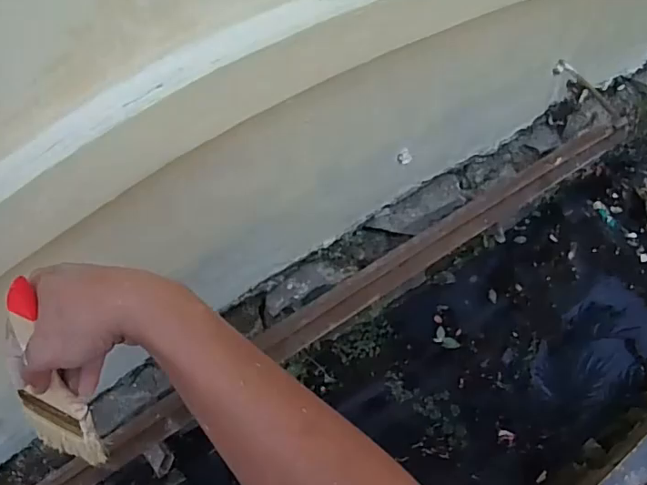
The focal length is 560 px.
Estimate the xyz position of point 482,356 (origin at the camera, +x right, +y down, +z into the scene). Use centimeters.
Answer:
(28.6, 19.6, 96.3)

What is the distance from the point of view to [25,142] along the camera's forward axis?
0.374 meters

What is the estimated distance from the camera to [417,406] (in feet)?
3.006

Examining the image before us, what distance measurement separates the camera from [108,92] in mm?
403

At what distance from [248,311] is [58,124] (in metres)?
0.462

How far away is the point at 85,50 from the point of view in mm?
373

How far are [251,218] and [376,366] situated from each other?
0.442 metres

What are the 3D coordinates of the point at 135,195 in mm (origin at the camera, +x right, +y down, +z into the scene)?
(-163, -46, 477)

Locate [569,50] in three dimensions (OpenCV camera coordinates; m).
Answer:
(0.397, -0.332, 0.821)

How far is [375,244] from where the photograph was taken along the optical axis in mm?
846

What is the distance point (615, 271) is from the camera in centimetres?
104.3

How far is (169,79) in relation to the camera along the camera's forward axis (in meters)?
0.418

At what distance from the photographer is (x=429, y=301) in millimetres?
1022

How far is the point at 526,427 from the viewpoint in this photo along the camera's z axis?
894 millimetres
